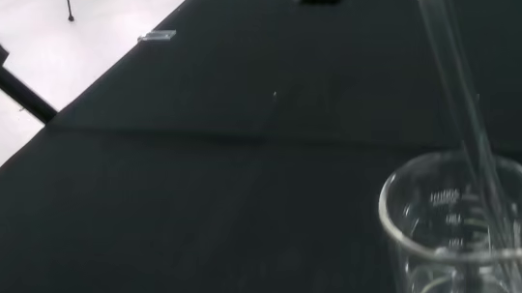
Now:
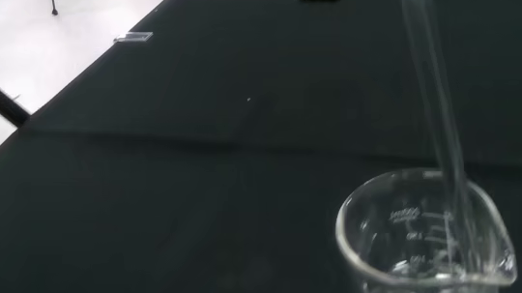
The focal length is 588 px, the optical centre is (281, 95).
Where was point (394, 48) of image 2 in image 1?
[420, 42]
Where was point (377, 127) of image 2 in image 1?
[406, 118]
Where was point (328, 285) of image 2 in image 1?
[362, 273]
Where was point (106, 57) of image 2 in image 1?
[131, 55]
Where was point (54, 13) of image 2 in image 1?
[70, 19]
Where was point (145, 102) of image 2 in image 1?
[171, 98]
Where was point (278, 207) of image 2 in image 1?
[309, 197]
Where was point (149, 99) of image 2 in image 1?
[175, 94]
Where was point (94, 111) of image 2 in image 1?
[120, 107]
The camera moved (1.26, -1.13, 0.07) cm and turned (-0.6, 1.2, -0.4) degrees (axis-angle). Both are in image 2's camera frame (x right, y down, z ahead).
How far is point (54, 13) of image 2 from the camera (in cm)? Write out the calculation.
Match in image 1: (70, 19)
Lens distortion: small
With the camera's turn undone = (70, 19) rotated by (0.6, -1.2, 0.4) degrees = (56, 11)
Shift in x = 56 - 54 = 2 px, too small to triangulate
Depth ~ 289.0 cm
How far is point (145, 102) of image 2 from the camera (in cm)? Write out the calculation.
Match in image 1: (171, 98)
Lens distortion: small
With the camera's turn undone = (171, 98) rotated by (0.6, -1.2, 0.4) degrees = (158, 91)
Shift in x = 158 - 145 = 13 px
Pixels from centre = 158 - 281 = -123 px
Depth = (focal length * move right - pixels from centre * move ahead) / shift = (588 * 1.26 - (-123) * 0.07) / 13 = (740.88 - (-8.61)) / 13 = 749.49 / 13 = 57.7 cm
